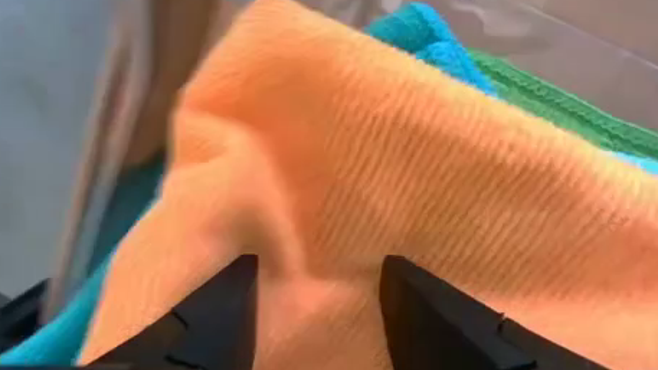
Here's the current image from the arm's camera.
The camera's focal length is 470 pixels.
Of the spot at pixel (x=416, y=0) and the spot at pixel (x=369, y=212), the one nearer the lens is the spot at pixel (x=369, y=212).
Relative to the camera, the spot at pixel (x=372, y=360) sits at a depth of 113mm.
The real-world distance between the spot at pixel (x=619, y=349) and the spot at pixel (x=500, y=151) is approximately 56mm.
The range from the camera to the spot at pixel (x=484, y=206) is 110mm.
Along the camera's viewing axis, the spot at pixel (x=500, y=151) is 108mm out.
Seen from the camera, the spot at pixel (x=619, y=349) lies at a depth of 116mm.
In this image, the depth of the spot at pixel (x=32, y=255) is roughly 1182mm.
